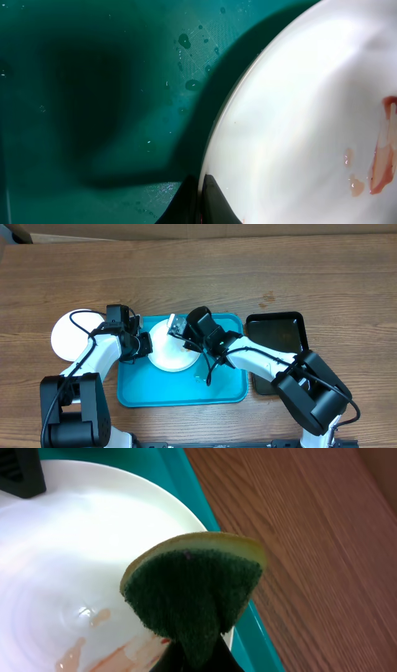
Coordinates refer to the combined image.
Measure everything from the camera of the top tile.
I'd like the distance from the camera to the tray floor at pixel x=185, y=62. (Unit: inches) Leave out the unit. 3.6
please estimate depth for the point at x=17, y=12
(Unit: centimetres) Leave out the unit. 7.3
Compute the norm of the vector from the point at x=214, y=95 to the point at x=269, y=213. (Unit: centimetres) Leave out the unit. 7.9
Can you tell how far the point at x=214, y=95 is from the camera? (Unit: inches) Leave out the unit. 3.9
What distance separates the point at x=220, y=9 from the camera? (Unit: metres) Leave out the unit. 0.090
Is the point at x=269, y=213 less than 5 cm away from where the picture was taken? No
